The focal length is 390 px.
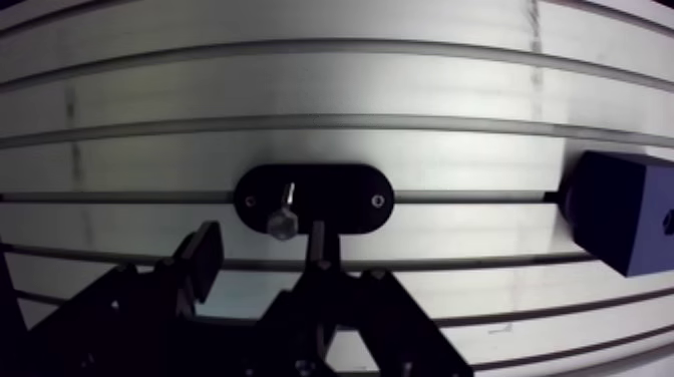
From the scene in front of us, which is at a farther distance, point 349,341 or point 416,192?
point 349,341

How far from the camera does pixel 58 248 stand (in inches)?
10.68

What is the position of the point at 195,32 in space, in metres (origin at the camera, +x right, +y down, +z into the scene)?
(-0.093, -0.112, 0.229)

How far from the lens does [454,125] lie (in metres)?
0.248

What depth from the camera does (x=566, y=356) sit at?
29.2 cm

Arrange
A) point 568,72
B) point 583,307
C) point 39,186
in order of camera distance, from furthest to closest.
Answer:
point 583,307, point 39,186, point 568,72

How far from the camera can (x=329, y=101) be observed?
240 mm

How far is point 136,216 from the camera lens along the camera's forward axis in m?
0.261

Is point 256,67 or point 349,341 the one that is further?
point 349,341

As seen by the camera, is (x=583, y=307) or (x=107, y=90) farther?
(x=583, y=307)

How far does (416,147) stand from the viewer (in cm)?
24.7

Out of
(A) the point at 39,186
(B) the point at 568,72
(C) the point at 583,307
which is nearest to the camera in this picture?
(B) the point at 568,72

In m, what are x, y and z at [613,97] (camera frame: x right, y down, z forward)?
(0.219, -0.079, 0.234)

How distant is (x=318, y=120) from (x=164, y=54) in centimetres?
12.0

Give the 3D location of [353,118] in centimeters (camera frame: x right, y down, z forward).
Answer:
(1.3, -5.3, 25.0)

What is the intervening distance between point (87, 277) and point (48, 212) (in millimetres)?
66

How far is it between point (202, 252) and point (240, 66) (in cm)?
13.8

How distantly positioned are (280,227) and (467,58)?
0.532 feet

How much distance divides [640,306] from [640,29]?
25.8 cm

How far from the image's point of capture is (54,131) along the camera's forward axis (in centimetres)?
24.7

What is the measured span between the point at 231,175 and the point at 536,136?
215 millimetres

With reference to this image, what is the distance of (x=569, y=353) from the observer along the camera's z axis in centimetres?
29.4

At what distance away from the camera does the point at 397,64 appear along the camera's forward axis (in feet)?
0.766
